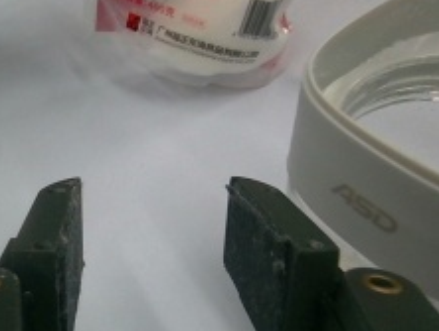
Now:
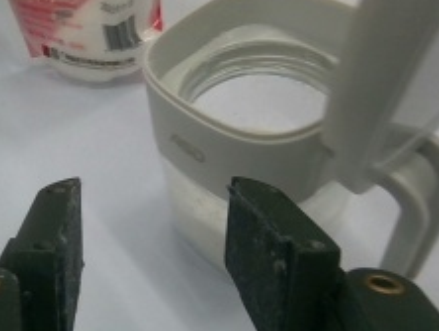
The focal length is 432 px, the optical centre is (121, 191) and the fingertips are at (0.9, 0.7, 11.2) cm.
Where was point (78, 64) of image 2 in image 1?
[182, 46]
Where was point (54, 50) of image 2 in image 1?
[148, 23]
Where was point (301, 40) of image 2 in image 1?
out of view
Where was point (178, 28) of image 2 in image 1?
[353, 27]
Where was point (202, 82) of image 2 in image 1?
[368, 102]
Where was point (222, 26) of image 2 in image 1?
[406, 30]
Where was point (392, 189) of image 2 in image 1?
out of view
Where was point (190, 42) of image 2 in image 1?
[360, 49]
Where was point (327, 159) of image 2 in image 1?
out of view
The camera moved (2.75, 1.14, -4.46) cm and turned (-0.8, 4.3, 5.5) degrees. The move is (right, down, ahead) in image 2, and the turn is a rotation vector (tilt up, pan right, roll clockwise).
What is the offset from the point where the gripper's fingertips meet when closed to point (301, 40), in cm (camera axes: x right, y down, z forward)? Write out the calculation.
Same point in image 1: out of view, so can't triangulate
Depth by eye ≈ 16.9 cm
Right of the camera = (x − centre x) × depth ÷ focal length = (301 − 121) × 16.9 ÷ 432 = 7.0 cm
Down from the camera = (y − centre y) × depth ÷ focal length = (40 − 191) × 16.9 ÷ 432 = -5.9 cm
From the fingertips = (right, down, depth) − fingertips = (7.0, -5.9, 16.9) − (0.9, 0.7, 11.2) = (6.1, -6.6, 5.7) cm
Between the fingers? no
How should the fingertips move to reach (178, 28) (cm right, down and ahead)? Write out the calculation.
Same point in image 1: (353, 27)
Lens distortion: small
Without the rotation = (353, 27) rotated by (0.8, -4.3, -5.5) degrees = (298, 7)
Parallax in x = 298 − 178 = 120 px
Pixels from centre = 298 − 121 = 177 px
Depth = (focal length × move right − pixels from centre × move ahead) ÷ parallax = (432 × 2.75 − 177 × (-4.46)) ÷ 120 = (1188 − (-789.42)) ÷ 120 = 1977.42 ÷ 120 = 16.5 cm
Right of the camera = (x − centre x) × depth ÷ focal length = (178 − 121) × 16.5 ÷ 432 = 2.2 cm
Down from the camera = (y − centre y) × depth ÷ focal length = (28 − 191) × 16.5 ÷ 432 = -6.2 cm
From the fingertips = (right, down, depth) − fingertips = (2.2, -6.2, 16.5) − (0.9, 0.7, 11.2) = (1.3, -6.9, 5.3) cm
Between the fingers? no
